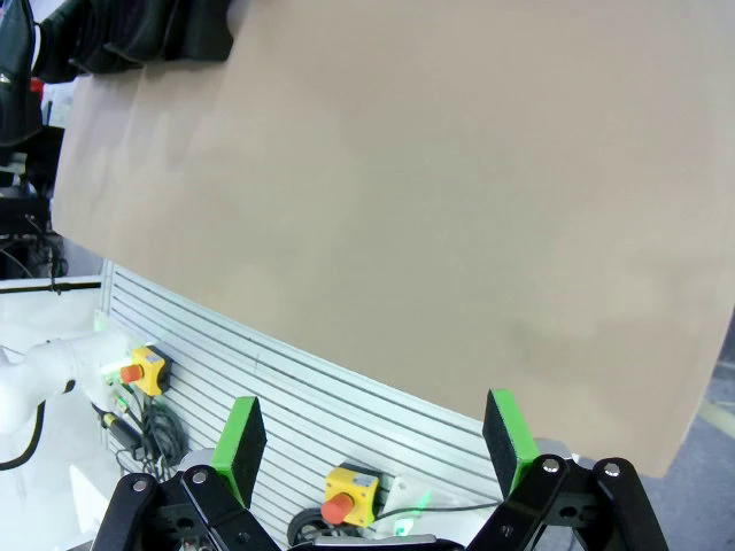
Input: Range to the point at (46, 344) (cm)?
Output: Around 68.7 cm.
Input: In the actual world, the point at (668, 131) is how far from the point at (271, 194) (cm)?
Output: I get 45.3 cm.
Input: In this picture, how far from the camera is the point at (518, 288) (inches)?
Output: Approximately 15.3 in.
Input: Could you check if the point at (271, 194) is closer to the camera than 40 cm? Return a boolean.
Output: false
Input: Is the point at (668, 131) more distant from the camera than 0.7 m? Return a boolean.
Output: false
